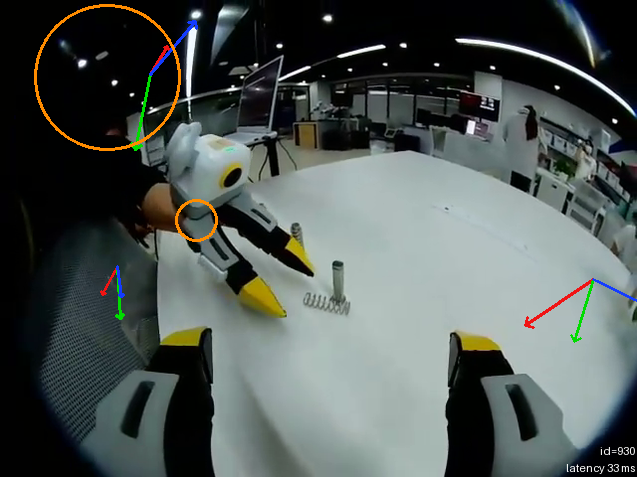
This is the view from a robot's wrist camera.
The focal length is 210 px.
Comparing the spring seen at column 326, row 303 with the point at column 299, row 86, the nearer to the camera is the spring seen at column 326, row 303.
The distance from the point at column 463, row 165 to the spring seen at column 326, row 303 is 1172 millimetres.
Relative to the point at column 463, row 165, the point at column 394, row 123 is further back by 3801 millimetres.
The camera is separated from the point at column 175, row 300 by 238 millimetres.
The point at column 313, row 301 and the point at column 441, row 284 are 171 millimetres apart.
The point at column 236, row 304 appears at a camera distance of 240 millimetres.
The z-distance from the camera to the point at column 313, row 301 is 244 millimetres.
